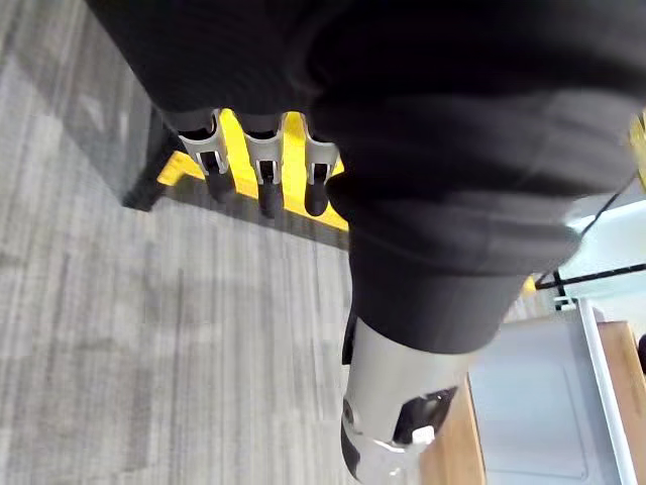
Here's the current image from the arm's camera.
In this image, which is closer: the point at column 158, row 246 or the point at column 294, row 384?
the point at column 158, row 246
i need the depth for the point at column 477, row 370
Answer in metres. Roughly is fine.
0.93 m
what's the real distance the point at column 467, row 312 to the point at column 129, row 208
Answer in metres. Roughly is fine.
0.63 m
the depth at the point at column 129, row 208 in metres? Roughly is fine.
0.55 m
How far does the point at column 467, row 312 lie from the point of view of this shot in metres? Roughly is fine.
0.07 m
From where the camera sits, does the point at column 170, row 378 lie nearer than the point at column 307, row 89? Write 1 for yes and 0 for no.
0
Please estimate how far the point at column 477, row 370 lies from the point at column 307, row 89. Answer in metres. Roughly is fine.
1.06 m
